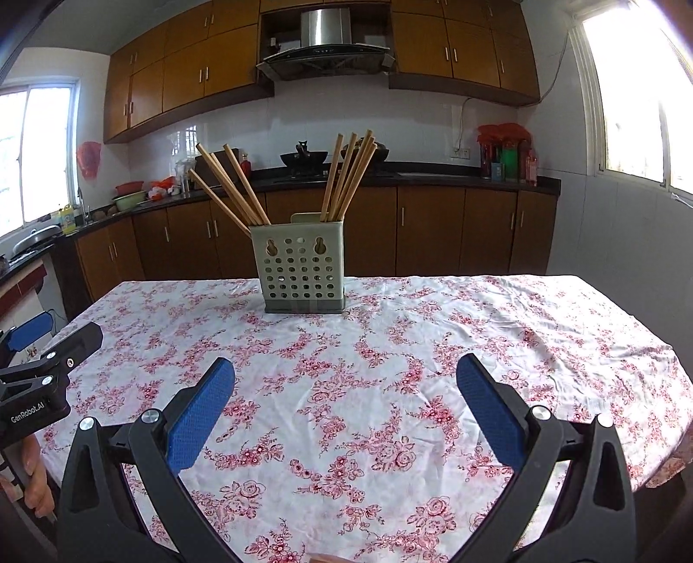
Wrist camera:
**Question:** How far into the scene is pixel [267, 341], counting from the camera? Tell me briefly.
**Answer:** It's roughly 13.7 inches from the lens.

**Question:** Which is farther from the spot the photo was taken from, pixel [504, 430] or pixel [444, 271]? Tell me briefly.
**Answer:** Pixel [444, 271] is the farther one.

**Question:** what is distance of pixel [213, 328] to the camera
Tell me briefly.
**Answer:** Approximately 14.6 inches.

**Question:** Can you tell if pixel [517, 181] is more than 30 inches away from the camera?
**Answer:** Yes

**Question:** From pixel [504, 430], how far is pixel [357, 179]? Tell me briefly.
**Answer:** Around 11.7 inches.

